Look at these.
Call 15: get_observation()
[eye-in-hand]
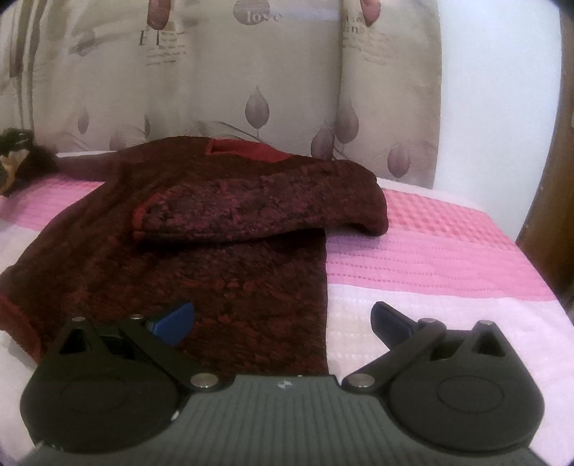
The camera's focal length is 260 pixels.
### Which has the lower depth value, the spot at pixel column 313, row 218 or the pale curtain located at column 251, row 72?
spot at pixel column 313, row 218

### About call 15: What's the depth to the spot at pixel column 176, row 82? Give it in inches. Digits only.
18.8

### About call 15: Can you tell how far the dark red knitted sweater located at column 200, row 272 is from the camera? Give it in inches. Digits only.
8.1

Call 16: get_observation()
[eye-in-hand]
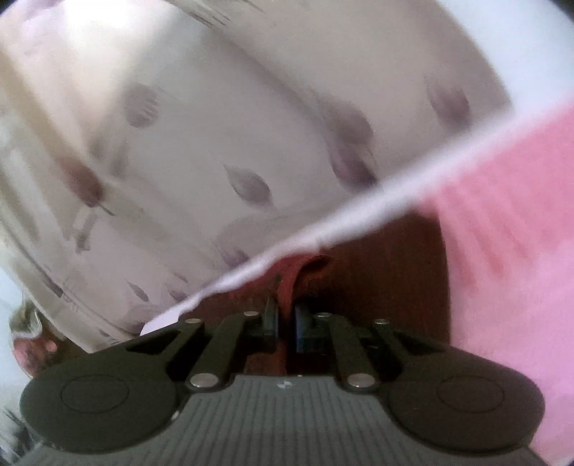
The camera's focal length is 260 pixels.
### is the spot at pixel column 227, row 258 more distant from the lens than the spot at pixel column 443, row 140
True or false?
true

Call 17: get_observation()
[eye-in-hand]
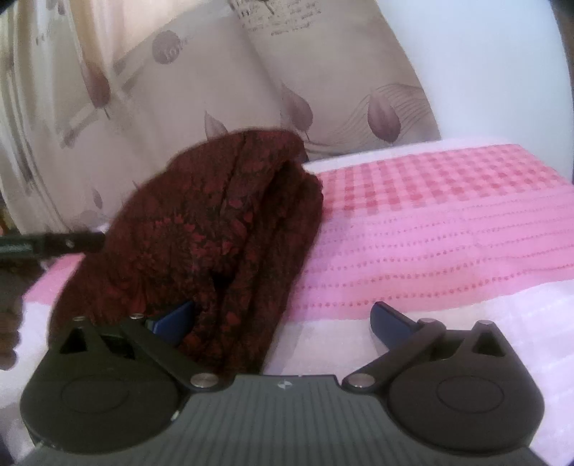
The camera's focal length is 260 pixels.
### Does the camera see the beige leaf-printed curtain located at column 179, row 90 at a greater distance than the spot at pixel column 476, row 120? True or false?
true

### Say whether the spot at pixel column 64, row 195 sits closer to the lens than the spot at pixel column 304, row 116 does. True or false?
false

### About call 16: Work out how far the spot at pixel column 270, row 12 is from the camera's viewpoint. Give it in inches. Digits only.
9.5

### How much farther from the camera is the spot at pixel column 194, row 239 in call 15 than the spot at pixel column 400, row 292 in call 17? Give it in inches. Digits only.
1.9

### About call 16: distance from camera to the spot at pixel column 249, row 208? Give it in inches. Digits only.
18.1

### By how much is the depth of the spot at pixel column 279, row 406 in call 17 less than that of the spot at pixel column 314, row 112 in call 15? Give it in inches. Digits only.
18.0

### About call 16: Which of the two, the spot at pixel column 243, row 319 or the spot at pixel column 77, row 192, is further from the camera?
spot at pixel column 77, row 192

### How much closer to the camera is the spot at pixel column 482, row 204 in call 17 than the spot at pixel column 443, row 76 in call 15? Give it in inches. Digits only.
8.0

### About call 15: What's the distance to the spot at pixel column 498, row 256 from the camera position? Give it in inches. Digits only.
13.2

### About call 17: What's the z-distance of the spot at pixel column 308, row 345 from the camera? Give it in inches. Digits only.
6.4

